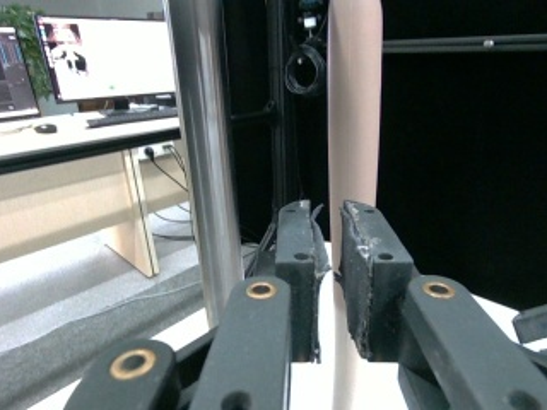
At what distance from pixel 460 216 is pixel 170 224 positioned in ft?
5.767

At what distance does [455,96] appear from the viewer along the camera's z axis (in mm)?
1091

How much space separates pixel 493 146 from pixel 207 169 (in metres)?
1.150

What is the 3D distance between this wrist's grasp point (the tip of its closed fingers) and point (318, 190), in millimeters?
1506

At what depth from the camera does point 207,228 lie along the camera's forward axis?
149mm

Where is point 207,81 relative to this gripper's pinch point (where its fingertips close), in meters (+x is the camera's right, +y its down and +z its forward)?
(-0.039, -0.050, 0.015)

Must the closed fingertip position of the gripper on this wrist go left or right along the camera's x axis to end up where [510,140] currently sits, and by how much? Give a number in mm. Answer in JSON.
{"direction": "right", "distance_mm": 665}

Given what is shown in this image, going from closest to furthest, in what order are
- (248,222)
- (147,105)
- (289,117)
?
(289,117) < (248,222) < (147,105)

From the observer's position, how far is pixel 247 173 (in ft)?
5.347

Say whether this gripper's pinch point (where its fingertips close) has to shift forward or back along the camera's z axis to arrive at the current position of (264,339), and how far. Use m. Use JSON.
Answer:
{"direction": "back", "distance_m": 0.054}

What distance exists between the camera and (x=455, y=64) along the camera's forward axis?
1066mm

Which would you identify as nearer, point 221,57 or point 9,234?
point 221,57

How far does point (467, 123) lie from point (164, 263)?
1.585 m

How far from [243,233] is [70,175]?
2.468 ft

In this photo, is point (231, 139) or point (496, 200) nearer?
point (231, 139)

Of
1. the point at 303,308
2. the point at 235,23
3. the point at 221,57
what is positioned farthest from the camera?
the point at 235,23

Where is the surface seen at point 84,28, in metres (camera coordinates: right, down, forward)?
(-0.821, -0.773, 1.665)

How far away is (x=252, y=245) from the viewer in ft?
5.954

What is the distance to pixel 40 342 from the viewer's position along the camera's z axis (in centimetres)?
150.5

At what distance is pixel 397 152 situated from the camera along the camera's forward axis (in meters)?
1.281

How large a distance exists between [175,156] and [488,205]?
4.242ft

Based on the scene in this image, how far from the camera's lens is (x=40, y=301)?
1765 millimetres

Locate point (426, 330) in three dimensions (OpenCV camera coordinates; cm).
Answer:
(2.7, 2.2, 6.3)

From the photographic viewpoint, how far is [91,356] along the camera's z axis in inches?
56.08

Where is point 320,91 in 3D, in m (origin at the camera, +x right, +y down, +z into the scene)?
(0.174, -0.417, 1.354)

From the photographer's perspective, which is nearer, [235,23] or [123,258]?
[235,23]

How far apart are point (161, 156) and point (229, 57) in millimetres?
562
